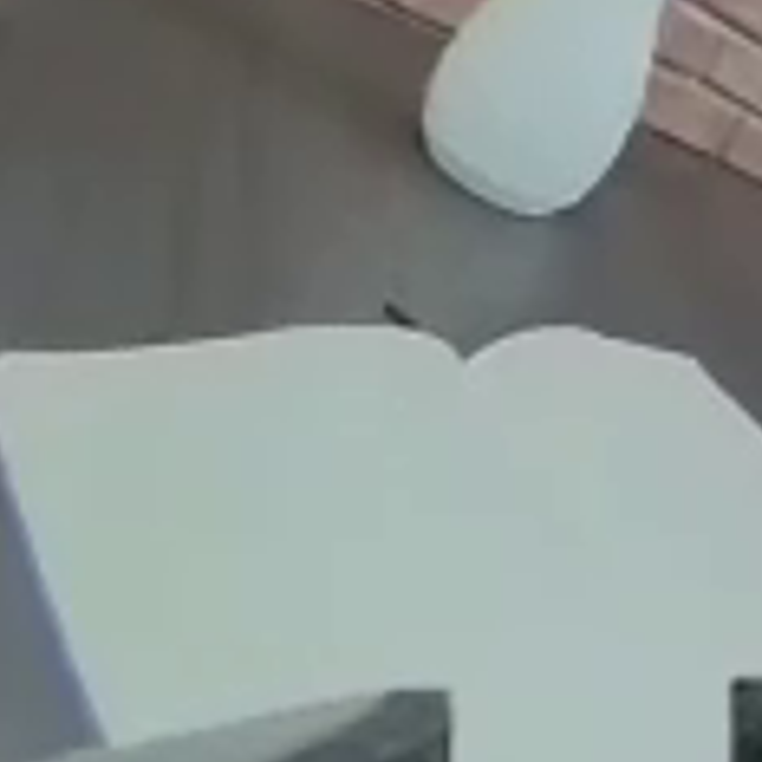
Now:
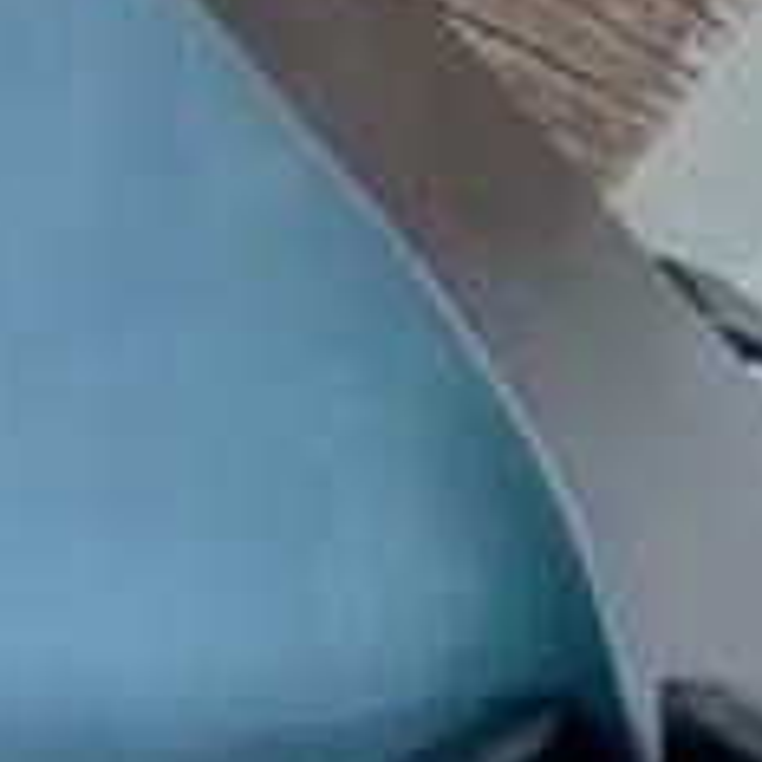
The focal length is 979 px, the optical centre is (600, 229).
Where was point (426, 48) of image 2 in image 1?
out of view
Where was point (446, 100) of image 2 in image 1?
out of view
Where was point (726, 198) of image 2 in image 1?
out of view
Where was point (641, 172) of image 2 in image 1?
out of view
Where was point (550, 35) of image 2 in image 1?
out of view
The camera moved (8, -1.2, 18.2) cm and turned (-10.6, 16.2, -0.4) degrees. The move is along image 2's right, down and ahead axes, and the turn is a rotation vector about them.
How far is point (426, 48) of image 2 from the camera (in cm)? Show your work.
In image 1: out of view, so can't triangulate
Depth ≈ 68.4 cm
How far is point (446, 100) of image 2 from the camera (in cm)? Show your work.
In image 1: out of view, so can't triangulate
Depth ≈ 61.2 cm
